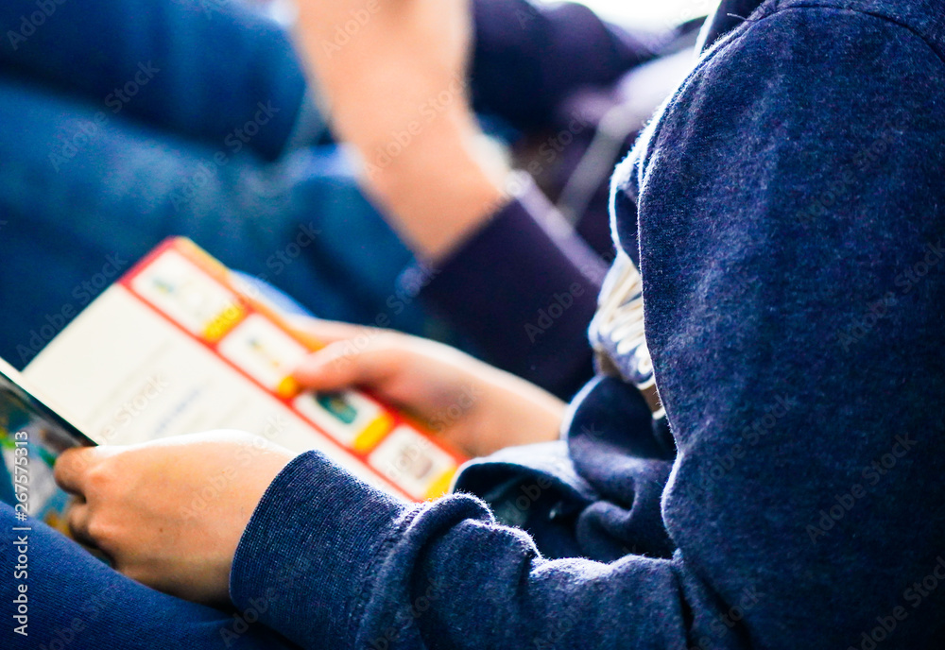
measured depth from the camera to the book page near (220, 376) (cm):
50.2
